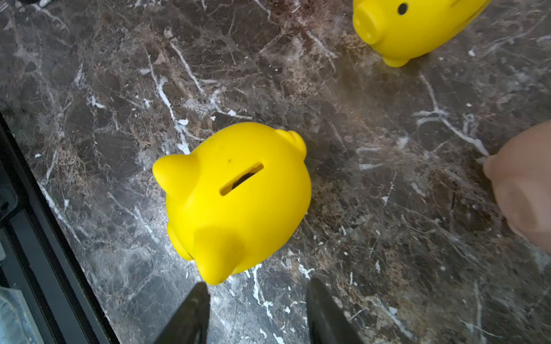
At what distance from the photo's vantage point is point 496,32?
10.30 inches

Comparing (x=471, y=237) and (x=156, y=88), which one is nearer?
(x=471, y=237)

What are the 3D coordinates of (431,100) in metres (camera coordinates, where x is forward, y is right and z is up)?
(0.250, 0.163, 0.071)

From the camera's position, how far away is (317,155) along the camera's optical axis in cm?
24.3

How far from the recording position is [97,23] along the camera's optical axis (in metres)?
0.282

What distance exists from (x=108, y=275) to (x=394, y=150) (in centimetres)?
32.6

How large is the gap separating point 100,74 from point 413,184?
387mm

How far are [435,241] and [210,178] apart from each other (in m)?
0.218

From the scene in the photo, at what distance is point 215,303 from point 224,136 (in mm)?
163

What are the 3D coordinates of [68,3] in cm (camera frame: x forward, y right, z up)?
(29.0, -29.7, 22.5)

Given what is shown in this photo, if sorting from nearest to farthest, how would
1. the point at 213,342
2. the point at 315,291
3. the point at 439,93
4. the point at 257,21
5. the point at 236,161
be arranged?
the point at 315,291
the point at 236,161
the point at 213,342
the point at 439,93
the point at 257,21

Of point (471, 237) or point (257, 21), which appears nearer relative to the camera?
point (471, 237)

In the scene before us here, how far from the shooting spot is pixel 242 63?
0.867ft

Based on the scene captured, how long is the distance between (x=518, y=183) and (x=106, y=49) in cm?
44.0

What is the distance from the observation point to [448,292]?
21.9cm

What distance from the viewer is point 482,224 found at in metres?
0.228

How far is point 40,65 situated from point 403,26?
0.436m

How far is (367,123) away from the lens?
0.247 metres

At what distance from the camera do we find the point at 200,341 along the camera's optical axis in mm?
83

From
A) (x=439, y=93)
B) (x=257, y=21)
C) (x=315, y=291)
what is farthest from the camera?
(x=257, y=21)

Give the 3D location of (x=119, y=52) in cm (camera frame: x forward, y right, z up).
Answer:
(27.3, -20.5, 14.7)

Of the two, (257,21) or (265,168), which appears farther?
(257,21)

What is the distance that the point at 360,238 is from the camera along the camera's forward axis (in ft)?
0.747
